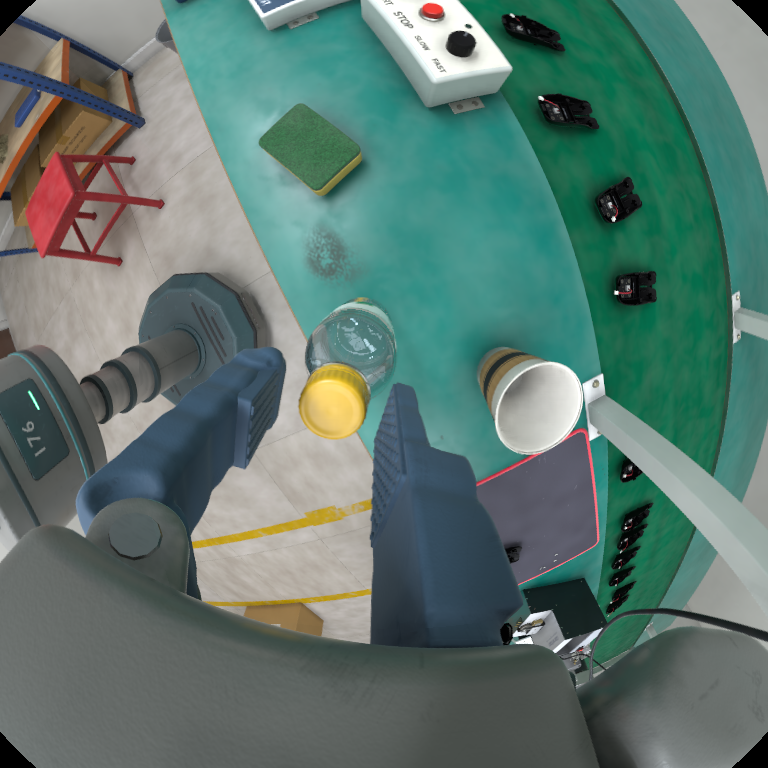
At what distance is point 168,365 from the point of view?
730mm

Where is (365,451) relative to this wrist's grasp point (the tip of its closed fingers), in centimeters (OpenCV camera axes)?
(-7.5, 26.5, 112.0)

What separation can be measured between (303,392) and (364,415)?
2.8cm

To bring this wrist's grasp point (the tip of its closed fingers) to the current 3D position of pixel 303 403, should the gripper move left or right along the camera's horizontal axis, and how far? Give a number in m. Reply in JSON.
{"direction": "left", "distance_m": 0.034}

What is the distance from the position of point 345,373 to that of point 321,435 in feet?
0.10

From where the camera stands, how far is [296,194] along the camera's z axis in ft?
0.94

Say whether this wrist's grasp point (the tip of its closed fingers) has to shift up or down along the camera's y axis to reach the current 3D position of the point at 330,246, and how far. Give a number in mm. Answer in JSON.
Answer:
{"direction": "up", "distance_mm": 159}

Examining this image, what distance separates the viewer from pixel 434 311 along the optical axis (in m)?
0.33

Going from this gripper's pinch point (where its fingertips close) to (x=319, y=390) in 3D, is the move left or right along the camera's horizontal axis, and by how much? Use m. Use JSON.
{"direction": "left", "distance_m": 0.027}

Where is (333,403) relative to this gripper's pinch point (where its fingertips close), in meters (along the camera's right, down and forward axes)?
(-0.021, -0.005, -0.011)

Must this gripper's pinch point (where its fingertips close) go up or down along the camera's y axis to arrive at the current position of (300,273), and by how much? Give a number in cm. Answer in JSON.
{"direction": "up", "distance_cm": 13.3}

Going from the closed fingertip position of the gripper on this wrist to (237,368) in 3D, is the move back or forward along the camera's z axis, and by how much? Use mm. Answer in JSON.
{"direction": "back", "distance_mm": 41}

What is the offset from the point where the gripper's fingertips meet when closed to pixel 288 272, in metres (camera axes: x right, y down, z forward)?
(-0.103, -0.135, 0.172)

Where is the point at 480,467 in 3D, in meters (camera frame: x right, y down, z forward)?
(0.132, 0.114, 0.404)

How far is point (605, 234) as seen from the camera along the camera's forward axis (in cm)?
30.2

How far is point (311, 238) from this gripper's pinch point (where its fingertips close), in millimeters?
244

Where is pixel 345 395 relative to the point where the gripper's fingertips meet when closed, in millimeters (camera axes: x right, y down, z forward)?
(-15, -8, -12)

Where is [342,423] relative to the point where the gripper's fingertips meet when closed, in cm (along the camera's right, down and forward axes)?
(-1.7, 0.5, -0.8)

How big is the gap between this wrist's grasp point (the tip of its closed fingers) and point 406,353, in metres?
0.21
